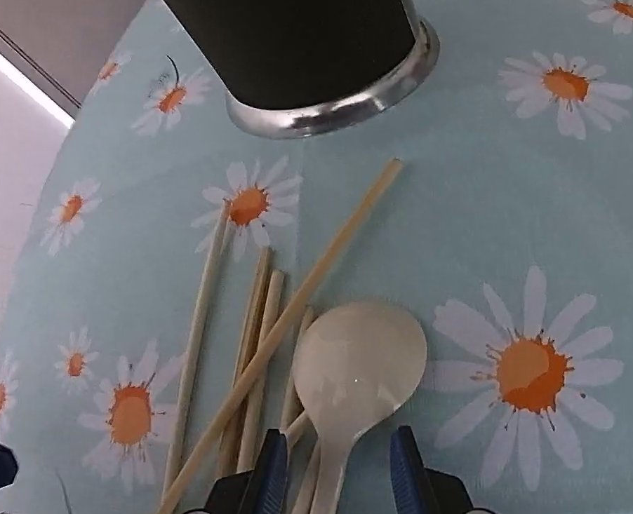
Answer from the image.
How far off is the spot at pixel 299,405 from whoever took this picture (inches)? 5.4
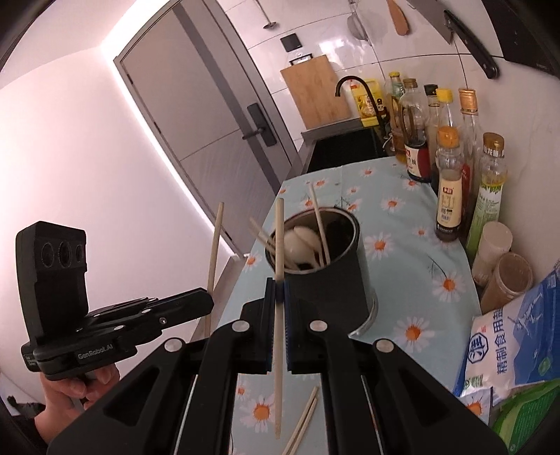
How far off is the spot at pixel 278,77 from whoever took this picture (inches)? 36.0
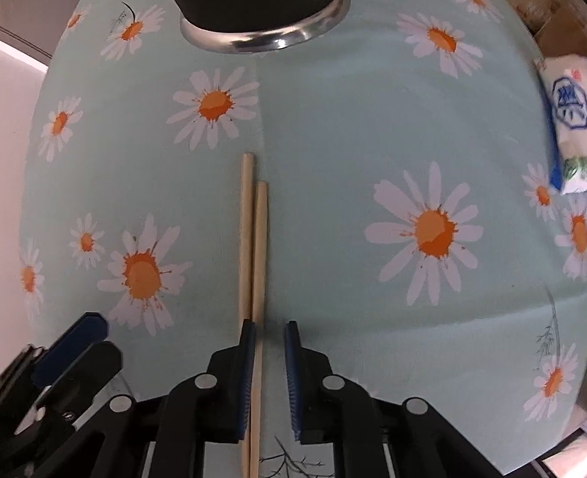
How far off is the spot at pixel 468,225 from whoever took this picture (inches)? 4.8
